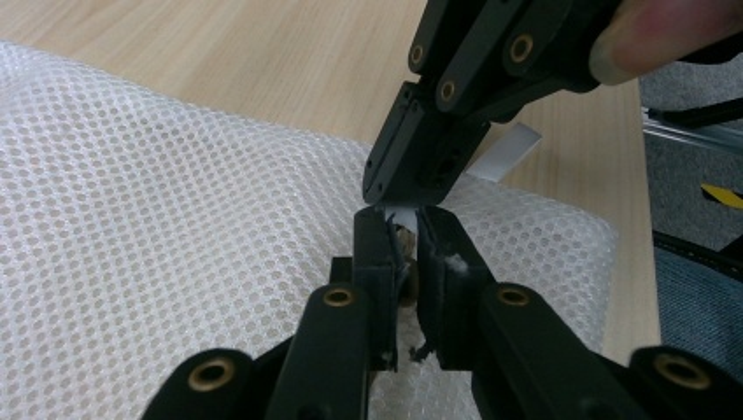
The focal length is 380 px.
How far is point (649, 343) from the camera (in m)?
0.118
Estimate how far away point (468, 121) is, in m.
0.098
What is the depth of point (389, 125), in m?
0.109
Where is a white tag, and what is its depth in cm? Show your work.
Location: (510, 153)
Opposite edges: (482, 177), (532, 128)
Size in pixels = √((532 − 482)² + (177 − 128)²) = 70 px
Real size ≈ 2.5 cm
Depth = focal length × real size / size in pixels = 380 × 2.5 / 70 = 13.6 cm
